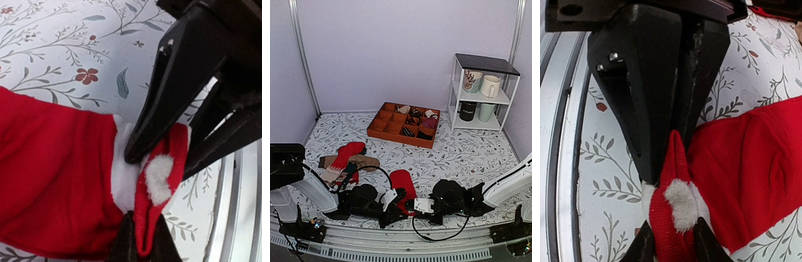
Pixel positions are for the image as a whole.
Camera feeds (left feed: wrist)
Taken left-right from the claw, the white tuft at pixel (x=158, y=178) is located 0.6 cm right.
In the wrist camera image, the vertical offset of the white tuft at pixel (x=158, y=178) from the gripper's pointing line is 2.8 cm up.
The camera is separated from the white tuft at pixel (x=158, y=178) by 8.5 cm.
